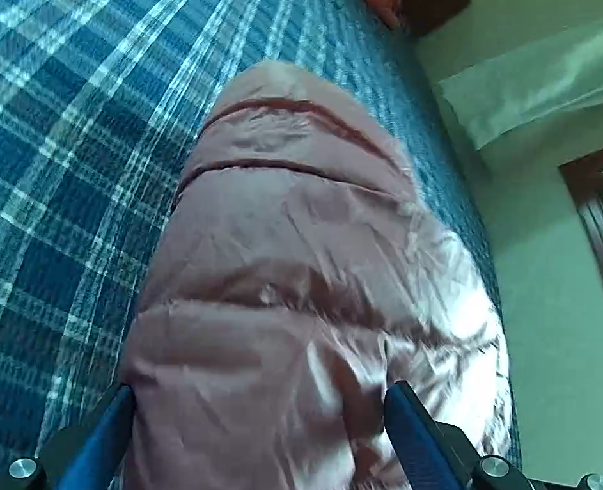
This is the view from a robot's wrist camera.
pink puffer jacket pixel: [293, 321]
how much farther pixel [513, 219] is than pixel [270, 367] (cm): 86.5
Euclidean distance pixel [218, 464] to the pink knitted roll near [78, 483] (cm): No pink knitted roll in view
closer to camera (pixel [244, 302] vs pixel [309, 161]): pixel [244, 302]
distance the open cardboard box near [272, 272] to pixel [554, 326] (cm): Not found
